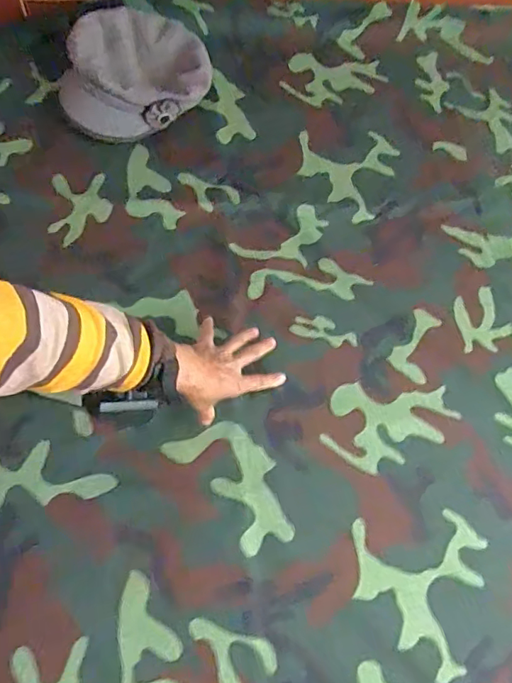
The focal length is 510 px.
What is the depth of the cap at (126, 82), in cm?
81.2
